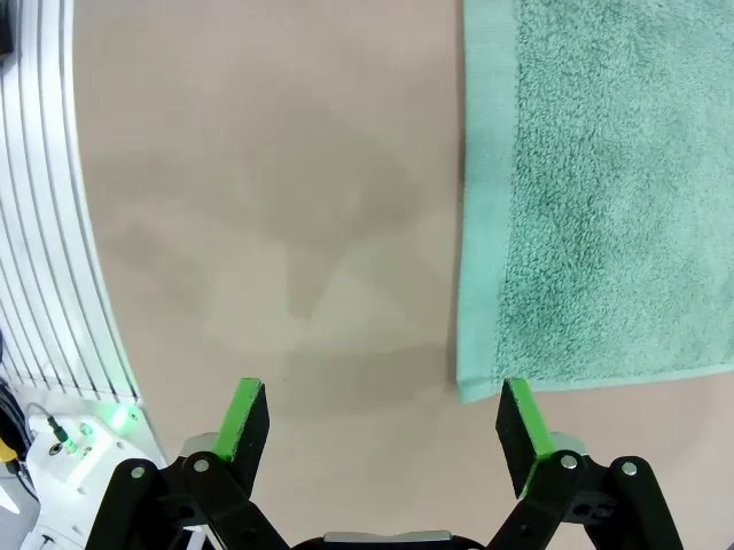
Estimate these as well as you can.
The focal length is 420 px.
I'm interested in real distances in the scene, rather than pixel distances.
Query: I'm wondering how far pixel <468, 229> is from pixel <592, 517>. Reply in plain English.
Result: Just about 10.5 centimeters.
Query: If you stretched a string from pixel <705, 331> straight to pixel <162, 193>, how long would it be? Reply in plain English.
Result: Around 26.1 centimeters.
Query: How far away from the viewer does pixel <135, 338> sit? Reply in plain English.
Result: 17.7 centimeters.
